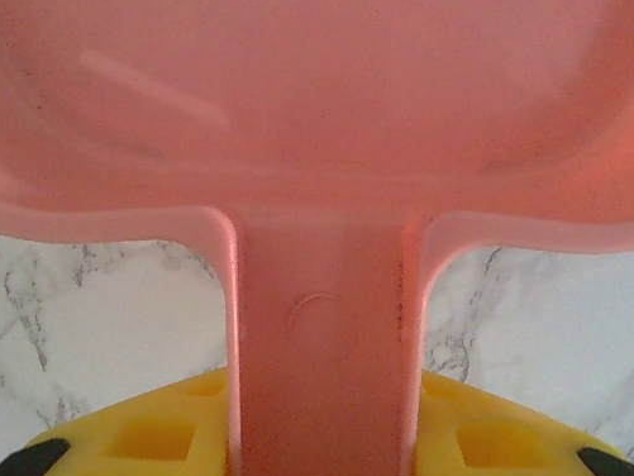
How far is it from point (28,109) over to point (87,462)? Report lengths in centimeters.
5.9 cm

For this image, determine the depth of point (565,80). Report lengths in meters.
0.091 m

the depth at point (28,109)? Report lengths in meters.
0.086 m

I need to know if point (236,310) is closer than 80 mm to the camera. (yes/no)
yes

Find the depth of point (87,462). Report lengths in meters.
0.067 m

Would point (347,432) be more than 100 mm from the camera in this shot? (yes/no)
no

